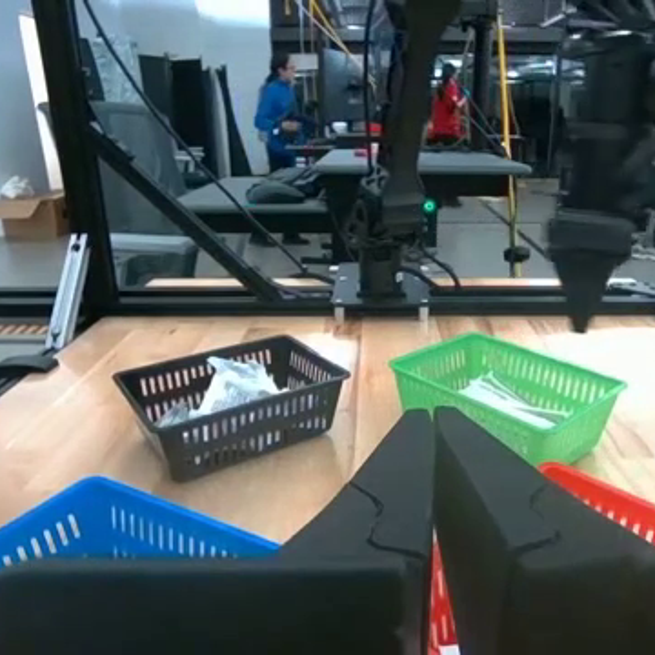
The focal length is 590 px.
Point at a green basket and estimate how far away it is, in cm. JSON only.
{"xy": [559, 388], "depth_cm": 48.3}
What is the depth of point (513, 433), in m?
0.397
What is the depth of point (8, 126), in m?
3.799
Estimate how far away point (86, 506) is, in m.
0.316
